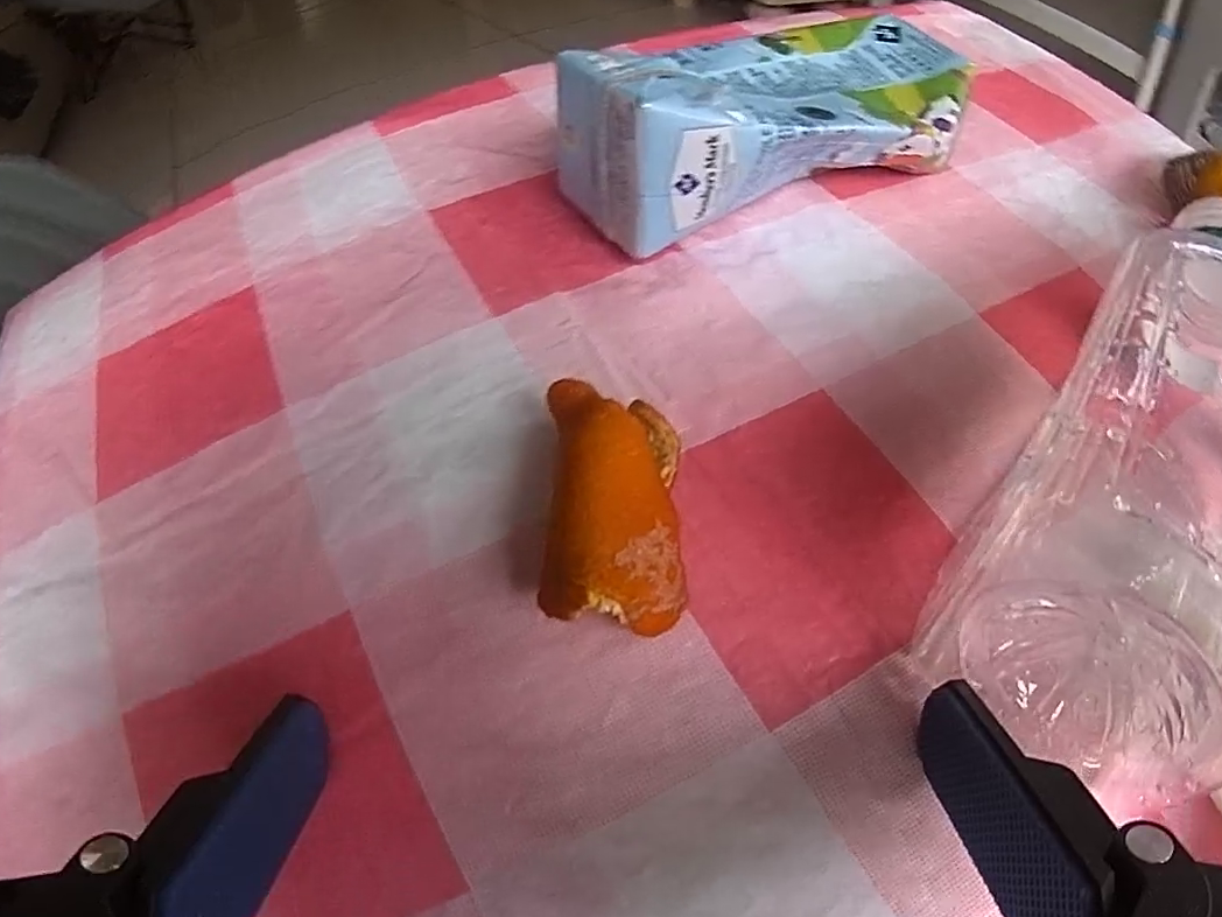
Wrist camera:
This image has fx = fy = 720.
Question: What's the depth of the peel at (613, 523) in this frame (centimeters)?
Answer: The camera is 11.2 centimeters from the peel at (613, 523).

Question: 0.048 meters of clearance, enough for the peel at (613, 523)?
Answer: Yes.

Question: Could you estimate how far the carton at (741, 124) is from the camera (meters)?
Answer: Looks like 0.140 meters.

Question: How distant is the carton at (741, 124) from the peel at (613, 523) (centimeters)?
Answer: Just about 9.4 centimeters.

